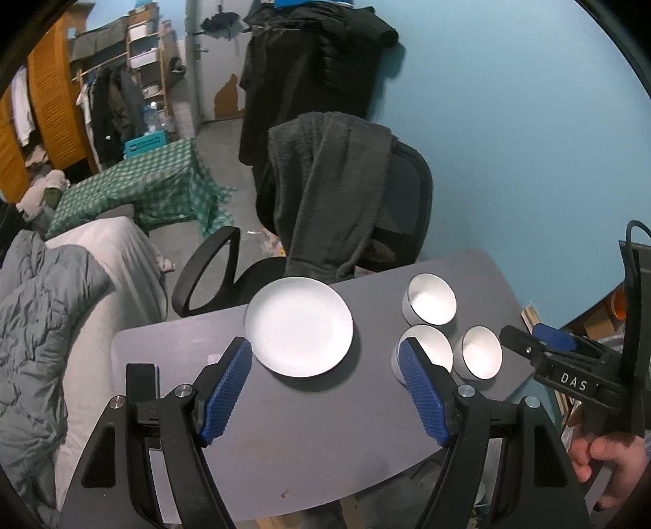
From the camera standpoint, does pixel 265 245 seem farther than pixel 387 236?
Yes

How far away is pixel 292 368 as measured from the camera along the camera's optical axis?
0.36 metres

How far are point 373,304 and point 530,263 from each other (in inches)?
16.50

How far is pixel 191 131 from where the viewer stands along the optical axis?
70.07 inches

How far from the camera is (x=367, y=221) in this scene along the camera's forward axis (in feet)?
1.92

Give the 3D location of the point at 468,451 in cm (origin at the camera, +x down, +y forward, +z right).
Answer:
(4.8, 4.6, 3.9)

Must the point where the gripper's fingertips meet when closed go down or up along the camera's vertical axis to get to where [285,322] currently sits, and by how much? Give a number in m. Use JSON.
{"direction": "down", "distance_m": 0.046}

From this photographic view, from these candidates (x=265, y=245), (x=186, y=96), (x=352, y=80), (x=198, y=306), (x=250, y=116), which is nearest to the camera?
(x=352, y=80)

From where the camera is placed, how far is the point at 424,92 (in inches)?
23.32

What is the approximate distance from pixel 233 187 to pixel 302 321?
58.07 inches

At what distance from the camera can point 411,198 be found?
517 millimetres

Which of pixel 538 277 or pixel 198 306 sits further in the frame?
pixel 198 306

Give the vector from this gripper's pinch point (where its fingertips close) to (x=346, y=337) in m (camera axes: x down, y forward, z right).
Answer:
(0.066, 0.253, 0.034)

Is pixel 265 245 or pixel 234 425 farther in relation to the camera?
pixel 265 245

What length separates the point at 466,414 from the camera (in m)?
0.06

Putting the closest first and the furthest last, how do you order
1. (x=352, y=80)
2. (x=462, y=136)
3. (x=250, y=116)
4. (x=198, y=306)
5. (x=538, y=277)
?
(x=538, y=277) → (x=462, y=136) → (x=352, y=80) → (x=250, y=116) → (x=198, y=306)

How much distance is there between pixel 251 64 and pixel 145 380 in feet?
4.55

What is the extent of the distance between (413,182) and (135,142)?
1801 millimetres

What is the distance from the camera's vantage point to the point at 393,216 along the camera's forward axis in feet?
1.86

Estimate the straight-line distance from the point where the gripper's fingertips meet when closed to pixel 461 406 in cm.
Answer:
8.0

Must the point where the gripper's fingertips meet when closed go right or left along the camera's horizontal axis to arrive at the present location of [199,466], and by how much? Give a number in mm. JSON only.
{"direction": "left", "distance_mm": 32}

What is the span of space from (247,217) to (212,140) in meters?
1.20

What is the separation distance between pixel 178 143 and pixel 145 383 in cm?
150.9

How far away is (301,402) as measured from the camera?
1.147 ft

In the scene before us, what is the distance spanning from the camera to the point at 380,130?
46.0 centimetres

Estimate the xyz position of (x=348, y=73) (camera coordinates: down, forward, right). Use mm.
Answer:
(-730, 688, 88)

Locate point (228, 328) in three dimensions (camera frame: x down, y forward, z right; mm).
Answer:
(93, 398, -164)
